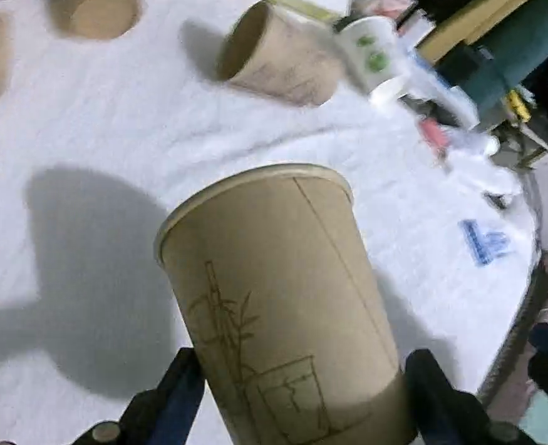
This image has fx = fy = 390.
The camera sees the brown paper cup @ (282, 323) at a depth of 9.2 cm.
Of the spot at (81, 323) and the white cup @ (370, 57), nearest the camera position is the spot at (81, 323).
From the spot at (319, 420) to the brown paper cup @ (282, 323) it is 2.6 cm.
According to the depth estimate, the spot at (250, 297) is 9.5 cm from the camera.
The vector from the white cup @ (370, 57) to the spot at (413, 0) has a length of 20.8 cm.
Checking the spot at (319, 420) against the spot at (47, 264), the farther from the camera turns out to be the spot at (47, 264).
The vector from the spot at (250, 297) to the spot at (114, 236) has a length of 12.4 cm.
